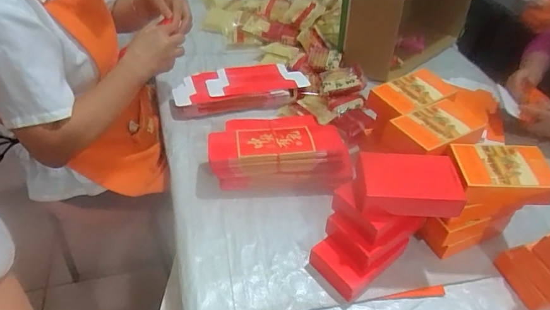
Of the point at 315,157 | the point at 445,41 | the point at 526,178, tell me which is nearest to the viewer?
the point at 526,178

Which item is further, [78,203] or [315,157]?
[78,203]

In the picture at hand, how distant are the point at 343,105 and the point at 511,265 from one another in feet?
1.754

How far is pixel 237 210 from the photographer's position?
797 millimetres

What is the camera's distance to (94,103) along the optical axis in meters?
0.729

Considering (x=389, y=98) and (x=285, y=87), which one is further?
(x=285, y=87)

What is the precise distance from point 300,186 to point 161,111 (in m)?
0.444

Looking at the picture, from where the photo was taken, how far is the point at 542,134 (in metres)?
0.946

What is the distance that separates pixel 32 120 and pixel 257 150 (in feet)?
1.329

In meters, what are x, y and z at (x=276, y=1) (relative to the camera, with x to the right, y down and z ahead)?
(0.007, -0.549, 1.380)

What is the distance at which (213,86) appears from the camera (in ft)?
3.407

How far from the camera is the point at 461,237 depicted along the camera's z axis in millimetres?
698

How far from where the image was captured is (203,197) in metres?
0.817

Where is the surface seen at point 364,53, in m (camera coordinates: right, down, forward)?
(0.274, -0.310, 1.173)

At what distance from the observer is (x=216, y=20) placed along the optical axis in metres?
1.399

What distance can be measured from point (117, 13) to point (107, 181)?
1.474ft

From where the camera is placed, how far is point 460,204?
1.988ft

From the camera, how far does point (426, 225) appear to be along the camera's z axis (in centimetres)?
68.5

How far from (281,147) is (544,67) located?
2.400ft

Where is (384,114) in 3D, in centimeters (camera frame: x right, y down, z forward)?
(23.3, -8.6, 82.1)

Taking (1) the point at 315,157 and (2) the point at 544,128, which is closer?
(1) the point at 315,157

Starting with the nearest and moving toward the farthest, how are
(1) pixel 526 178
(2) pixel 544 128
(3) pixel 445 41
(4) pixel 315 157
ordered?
(1) pixel 526 178 → (4) pixel 315 157 → (2) pixel 544 128 → (3) pixel 445 41

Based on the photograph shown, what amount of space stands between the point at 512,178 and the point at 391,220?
211 mm
